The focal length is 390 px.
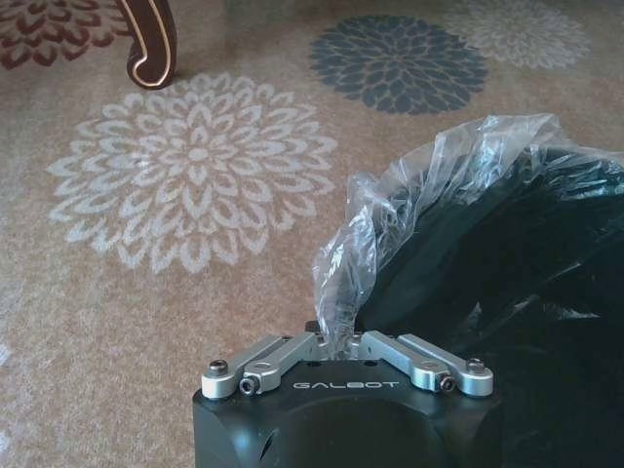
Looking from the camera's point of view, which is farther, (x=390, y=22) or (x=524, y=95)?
(x=390, y=22)

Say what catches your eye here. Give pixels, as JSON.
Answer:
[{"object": "clear liner", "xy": [409, 205]}]

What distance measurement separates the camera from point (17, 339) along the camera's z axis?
44.1 centimetres

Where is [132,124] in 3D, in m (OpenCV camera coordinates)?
(-0.312, -0.198, 0.657)

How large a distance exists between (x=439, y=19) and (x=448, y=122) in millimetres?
375

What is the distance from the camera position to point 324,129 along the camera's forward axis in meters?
0.672

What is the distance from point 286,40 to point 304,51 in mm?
55

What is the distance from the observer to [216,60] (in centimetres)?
77.3

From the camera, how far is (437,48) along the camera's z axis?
0.838 m

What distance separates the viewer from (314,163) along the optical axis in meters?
0.624

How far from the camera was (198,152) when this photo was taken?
625 millimetres

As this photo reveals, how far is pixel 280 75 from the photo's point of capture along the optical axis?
2.477ft

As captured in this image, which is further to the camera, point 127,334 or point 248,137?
point 248,137

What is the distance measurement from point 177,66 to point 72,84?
0.194m

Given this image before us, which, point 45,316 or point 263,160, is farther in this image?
point 263,160

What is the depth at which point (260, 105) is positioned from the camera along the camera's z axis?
0.700 m

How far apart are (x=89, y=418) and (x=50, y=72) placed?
2.163 feet

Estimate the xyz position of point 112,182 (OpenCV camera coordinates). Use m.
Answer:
(-0.306, -0.086, 0.582)
